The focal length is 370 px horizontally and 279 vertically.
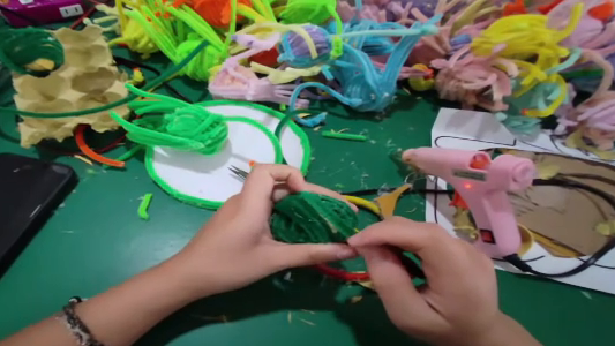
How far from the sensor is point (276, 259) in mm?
205

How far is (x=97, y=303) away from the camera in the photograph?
0.185m

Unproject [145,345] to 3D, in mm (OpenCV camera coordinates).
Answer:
(-108, 152, 220)

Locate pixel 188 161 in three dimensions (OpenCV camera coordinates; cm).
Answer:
(-11.0, -1.4, 32.3)

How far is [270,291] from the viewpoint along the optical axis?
265 mm

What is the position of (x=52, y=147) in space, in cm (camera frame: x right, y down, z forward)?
(-24.6, -3.4, 31.6)

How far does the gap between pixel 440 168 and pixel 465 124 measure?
0.383 feet

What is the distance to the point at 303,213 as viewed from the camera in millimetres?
204

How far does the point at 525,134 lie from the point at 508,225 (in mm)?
187

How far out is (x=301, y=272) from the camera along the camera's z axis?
0.916 ft

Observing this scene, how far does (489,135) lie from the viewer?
41.4 centimetres

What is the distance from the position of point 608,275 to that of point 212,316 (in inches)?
12.49

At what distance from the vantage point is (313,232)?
20.6cm

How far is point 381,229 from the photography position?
178 millimetres

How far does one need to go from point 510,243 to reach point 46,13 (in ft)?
1.989

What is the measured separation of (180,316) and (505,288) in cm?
25.3

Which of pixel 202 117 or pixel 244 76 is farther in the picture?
pixel 244 76

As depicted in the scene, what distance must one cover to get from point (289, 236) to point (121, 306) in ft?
0.358

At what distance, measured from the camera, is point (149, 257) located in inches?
10.17
